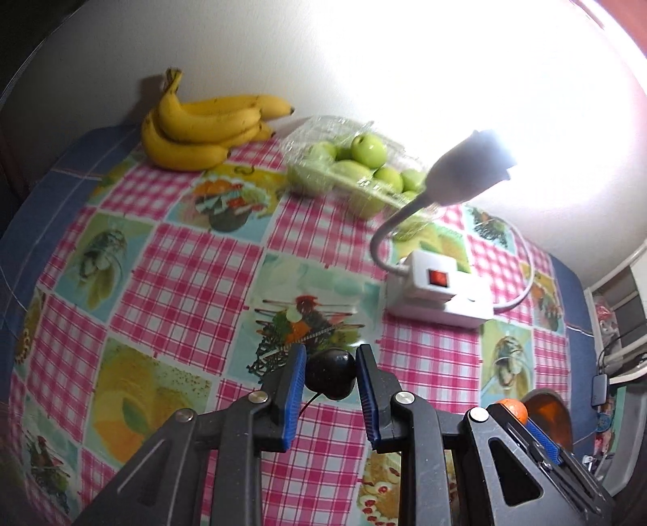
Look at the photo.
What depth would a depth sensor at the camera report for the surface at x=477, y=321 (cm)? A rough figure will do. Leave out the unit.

22

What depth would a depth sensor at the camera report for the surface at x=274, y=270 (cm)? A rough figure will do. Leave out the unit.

22

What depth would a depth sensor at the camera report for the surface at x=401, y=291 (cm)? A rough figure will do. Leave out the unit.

20

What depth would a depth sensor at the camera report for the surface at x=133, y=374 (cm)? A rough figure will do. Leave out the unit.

15

